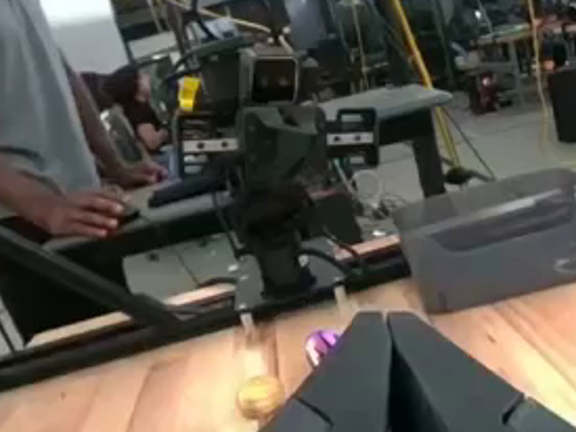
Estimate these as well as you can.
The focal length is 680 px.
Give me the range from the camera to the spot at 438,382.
79 millimetres or so.
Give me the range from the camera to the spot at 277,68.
606 millimetres or so.
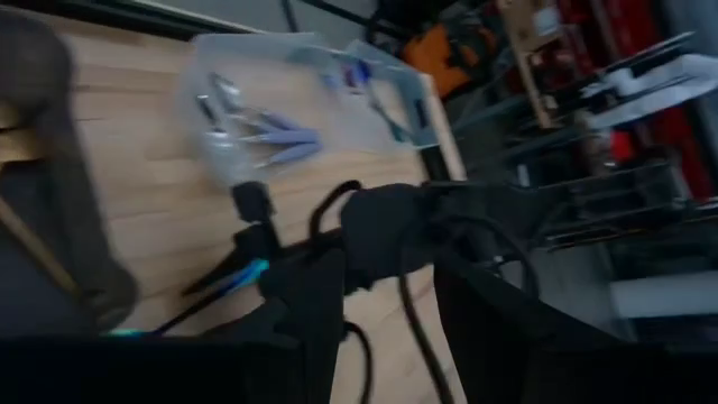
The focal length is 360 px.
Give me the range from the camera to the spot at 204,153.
369 millimetres or so.
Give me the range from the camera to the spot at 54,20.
296 millimetres or so.
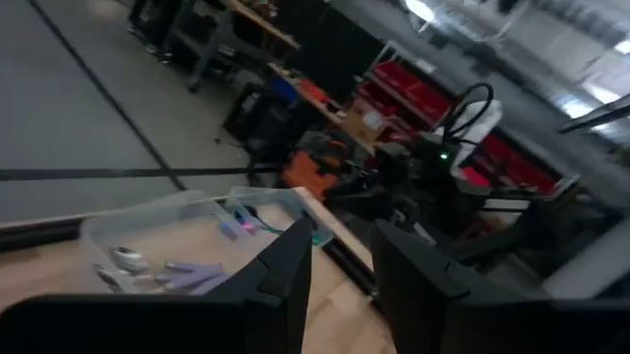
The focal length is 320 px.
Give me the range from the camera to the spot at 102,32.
3265 millimetres or so.
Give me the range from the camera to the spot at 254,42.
3836 millimetres or so.
